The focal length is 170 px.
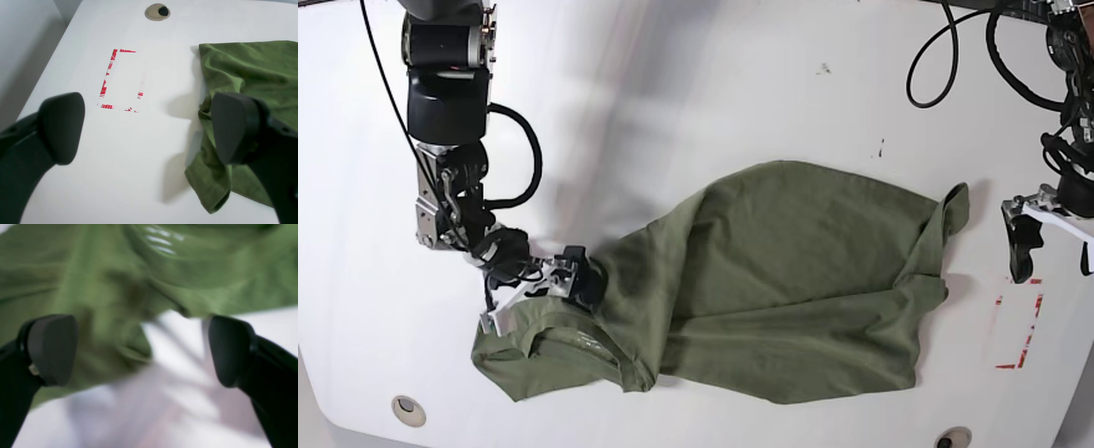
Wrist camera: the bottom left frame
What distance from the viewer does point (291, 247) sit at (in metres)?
0.130

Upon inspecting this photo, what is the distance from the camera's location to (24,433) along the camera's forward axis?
234 millimetres

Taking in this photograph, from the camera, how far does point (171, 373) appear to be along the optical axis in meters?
0.153

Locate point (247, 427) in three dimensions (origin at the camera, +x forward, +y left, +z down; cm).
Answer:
(12.4, -7.1, 6.6)

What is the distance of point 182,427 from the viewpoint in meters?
0.143

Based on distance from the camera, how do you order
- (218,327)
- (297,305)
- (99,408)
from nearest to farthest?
(218,327) → (297,305) → (99,408)

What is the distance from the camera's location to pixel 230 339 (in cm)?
7.6

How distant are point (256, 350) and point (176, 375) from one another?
94 millimetres

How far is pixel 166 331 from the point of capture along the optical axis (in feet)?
0.521

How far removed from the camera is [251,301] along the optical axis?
5.33 inches

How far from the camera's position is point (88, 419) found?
18.6cm

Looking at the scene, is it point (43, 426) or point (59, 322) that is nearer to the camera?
point (59, 322)

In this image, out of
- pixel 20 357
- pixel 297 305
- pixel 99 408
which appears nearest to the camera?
pixel 20 357

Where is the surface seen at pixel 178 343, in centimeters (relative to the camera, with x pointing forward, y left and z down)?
(15.5, -2.6, 0.7)

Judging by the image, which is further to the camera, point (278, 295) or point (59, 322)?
point (278, 295)

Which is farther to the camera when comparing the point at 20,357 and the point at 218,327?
the point at 218,327

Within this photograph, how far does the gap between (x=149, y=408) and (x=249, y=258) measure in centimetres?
15.2

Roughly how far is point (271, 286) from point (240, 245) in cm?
4.2

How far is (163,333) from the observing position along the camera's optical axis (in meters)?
0.159

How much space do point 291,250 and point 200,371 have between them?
0.373 ft

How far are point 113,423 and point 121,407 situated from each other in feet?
0.063

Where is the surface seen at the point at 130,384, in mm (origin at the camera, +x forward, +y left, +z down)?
(170, 18, 49)
